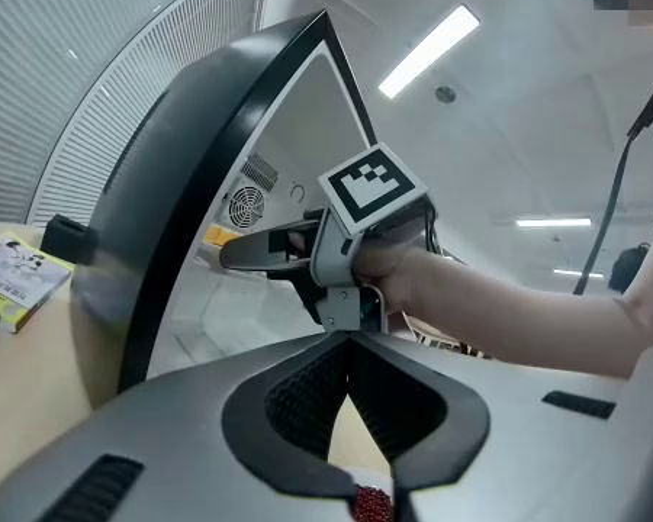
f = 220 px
> Can you tell how far the spot at pixel (155, 344) is from the camera, in m?
0.14 m
> In this picture, how far from the camera is the spot at pixel (173, 361), in m?
0.27 m
> What's the range from the camera to the spot at pixel (530, 132), in m?
1.94 m
> Can you tell how far the spot at pixel (488, 138) is from the camera, in m?
2.39 m
> Give me the range from the camera to the spot at pixel (478, 138). (in m)
2.47 m
> Determine whether the spot at pixel (170, 370) or the spot at pixel (457, 63) is closer to the camera.
the spot at pixel (170, 370)
